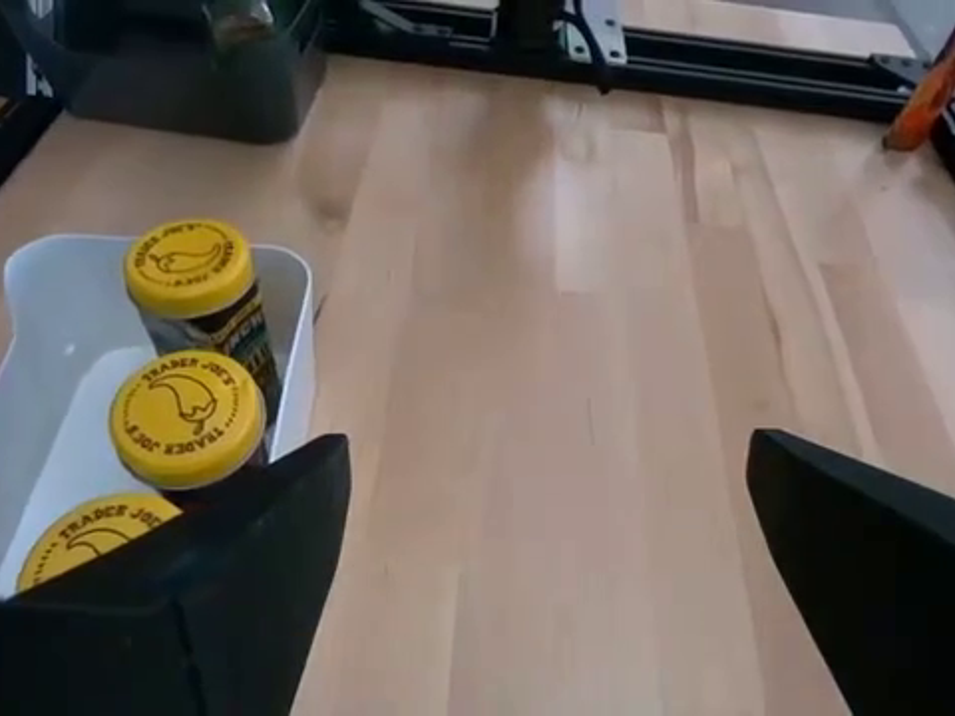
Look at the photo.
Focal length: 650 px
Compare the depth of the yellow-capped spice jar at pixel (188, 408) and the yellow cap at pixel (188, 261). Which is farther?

The yellow cap.

